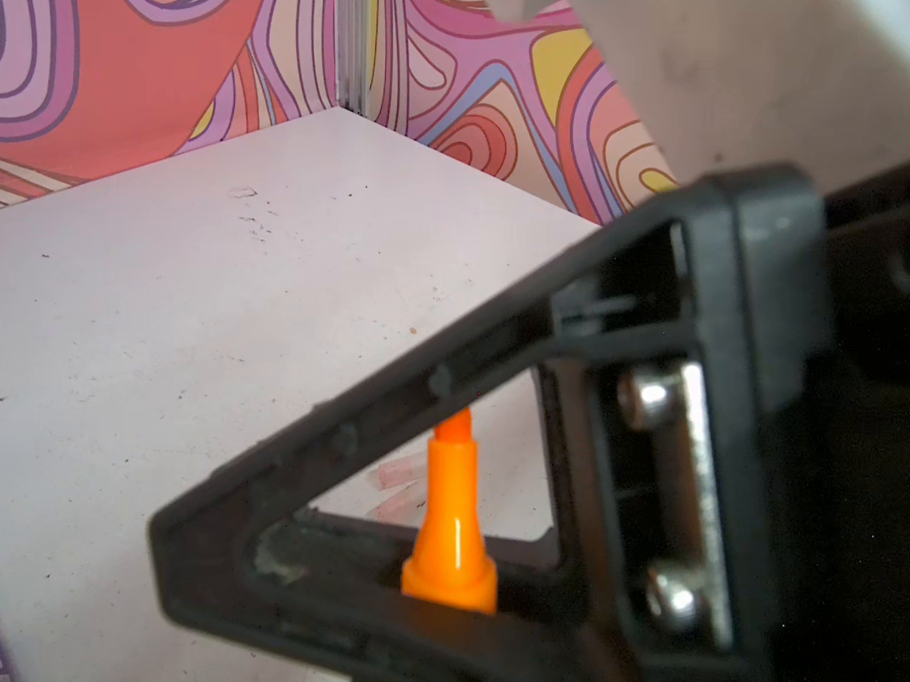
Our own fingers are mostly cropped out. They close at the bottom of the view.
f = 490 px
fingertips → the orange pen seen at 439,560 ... 1.3 inches
